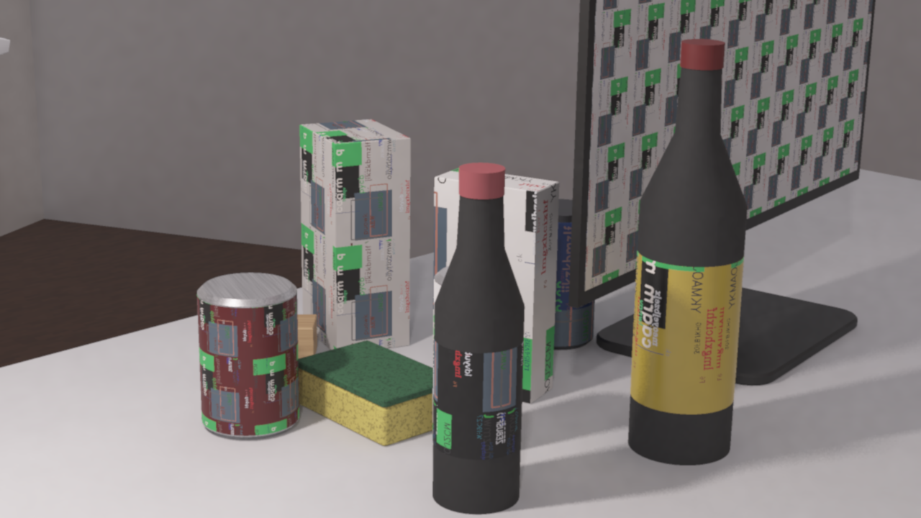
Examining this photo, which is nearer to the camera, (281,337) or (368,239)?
(281,337)

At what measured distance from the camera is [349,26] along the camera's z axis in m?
4.231

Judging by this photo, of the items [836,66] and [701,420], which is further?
[836,66]

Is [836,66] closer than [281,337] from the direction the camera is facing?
No

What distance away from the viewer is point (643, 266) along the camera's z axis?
106.4 centimetres

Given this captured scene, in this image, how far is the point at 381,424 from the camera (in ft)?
3.614

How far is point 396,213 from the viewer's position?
1277 millimetres

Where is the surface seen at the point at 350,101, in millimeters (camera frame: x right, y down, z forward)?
(-315, -453, 4291)

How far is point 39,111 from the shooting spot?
15.310 feet

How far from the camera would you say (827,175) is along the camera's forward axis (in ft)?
4.808

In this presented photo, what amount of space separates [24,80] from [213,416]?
372.3 cm

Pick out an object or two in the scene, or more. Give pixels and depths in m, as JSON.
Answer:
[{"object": "bottle", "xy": [688, 280], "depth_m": 1.043}, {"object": "monitor", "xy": [765, 133], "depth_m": 1.331}]

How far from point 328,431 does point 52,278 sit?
320.9 centimetres

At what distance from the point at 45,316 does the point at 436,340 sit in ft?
10.031

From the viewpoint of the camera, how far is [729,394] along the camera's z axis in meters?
1.084

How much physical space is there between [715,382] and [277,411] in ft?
1.059

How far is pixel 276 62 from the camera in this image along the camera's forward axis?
14.237 ft

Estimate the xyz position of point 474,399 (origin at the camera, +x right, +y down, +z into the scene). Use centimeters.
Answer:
(0.9, 9.2, 97.9)
